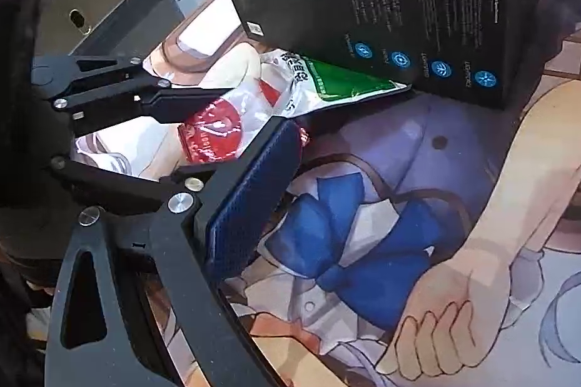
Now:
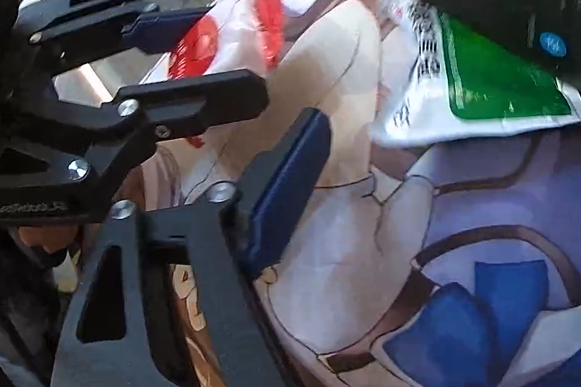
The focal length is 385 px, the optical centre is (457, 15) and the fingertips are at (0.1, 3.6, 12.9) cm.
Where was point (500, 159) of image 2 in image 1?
[336, 117]
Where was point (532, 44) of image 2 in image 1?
[353, 54]
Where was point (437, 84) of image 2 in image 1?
[307, 83]
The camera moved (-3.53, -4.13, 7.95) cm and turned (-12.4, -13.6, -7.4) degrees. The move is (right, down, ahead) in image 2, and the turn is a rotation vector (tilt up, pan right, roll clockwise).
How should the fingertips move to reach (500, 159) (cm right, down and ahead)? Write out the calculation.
Same point in image 1: (336, 117)
Lens distortion: small
Corrected for the turn = (336, 117) rotated by (12.4, 13.6, 7.4) degrees = (427, 19)
Parallax in y = 19 − 159 = -140 px
Pixels from centre = 19 − 15 = 4 px
Depth = (focal length × move down − pixels from centre × move ahead) ÷ parallax = (385 × (-4.13) − 4 × 7.95) ÷ (-140) = (-1590.05 − 31.8) ÷ (-140) = -1621.85 ÷ (-140) = 11.6 cm
Right of the camera ≈ 1.4 cm
Down from the camera ≈ 4.6 cm
Offset = (right, down, depth) − fingertips = (1.4, 4.6, 11.6) − (0.1, 3.6, 12.9) = (1.3, 1.0, -1.3) cm
Between the fingers? yes
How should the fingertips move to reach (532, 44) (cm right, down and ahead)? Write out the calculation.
Same point in image 1: (353, 54)
Lens distortion: too large to triangulate
Depth by eye ≈ 11.9 cm
Right of the camera = (x − centre x) × depth ÷ focal length = (532 − 457) × 11.9 ÷ 385 = 2.3 cm
Down from the camera = (y − centre y) × depth ÷ focal length = (44 − 15) × 11.9 ÷ 385 = 0.9 cm
Offset = (right, down, depth) − fingertips = (2.3, 0.9, 11.9) − (0.1, 3.6, 12.9) = (2.2, -2.7, -1.0) cm
Between the fingers? no
